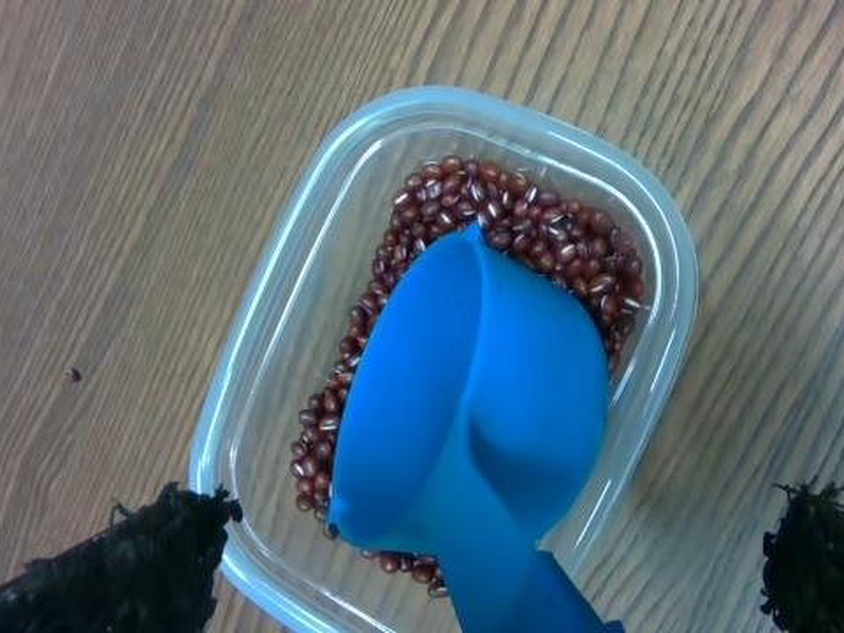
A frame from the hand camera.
1. Tell me the distance between the camera and the bowl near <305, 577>. (Unit: meters)
0.170
2. Shift the hand to face the bowl: how much over and up or down in meters? Positive means right and down.
-0.060, +0.071
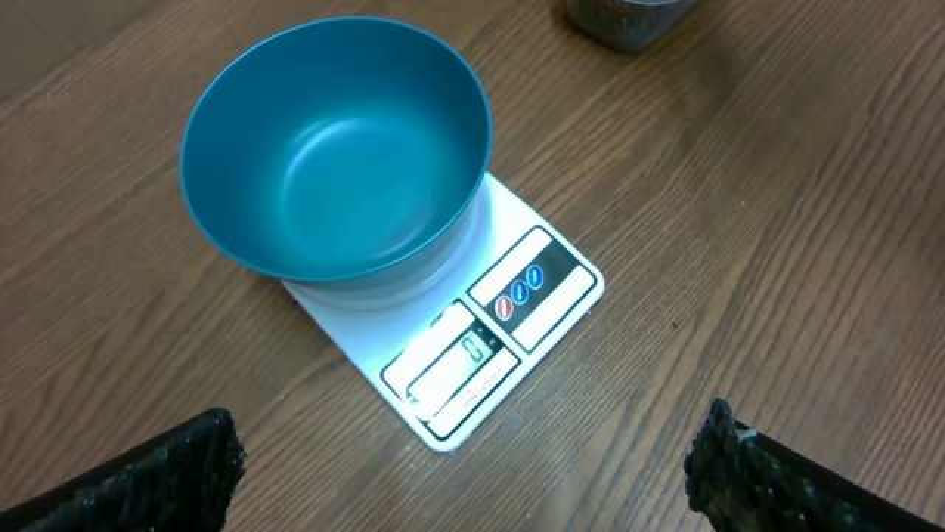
3. Tell me the distance between the camera and the white scale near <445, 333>. (Unit: meters)
0.296
4. Shift the hand to face the bright blue bowl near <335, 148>: how much over and up or down in meters? Count right and down as positive.
-0.094, -0.002
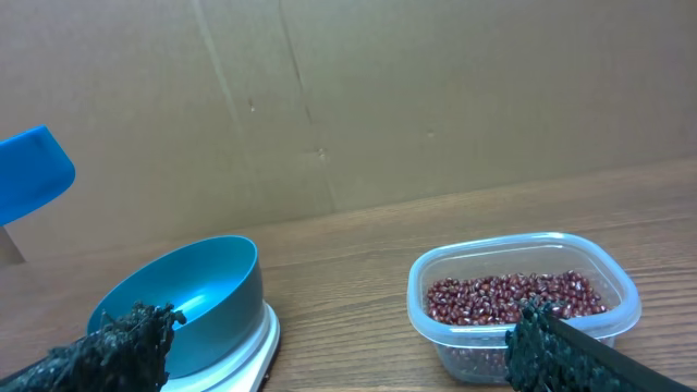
5. Tell me the distance between the camera and the bright blue bowl near <204, 278>. (Unit: meters)
0.427
6. Shift the hand to face the white scale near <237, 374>: how much over and up or down in meters? Use signs: + is right and down.
-0.100, +0.214
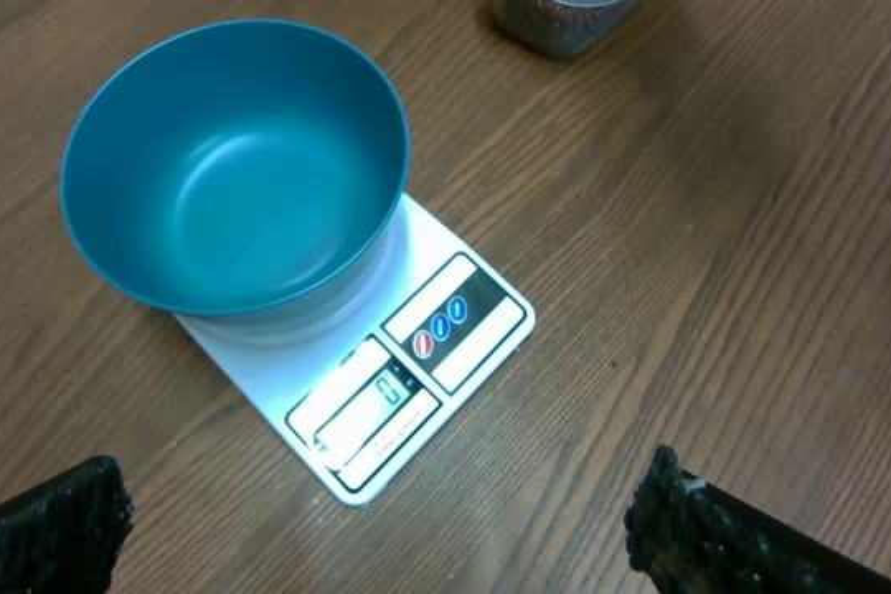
7. Tell me the distance between the camera and the bright blue bowl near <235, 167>. (Unit: meters)
0.323
8. Shift the hand to face the bright blue bowl: how much over and up or down in meters? Use signs: + is right and down.
-0.093, -0.001
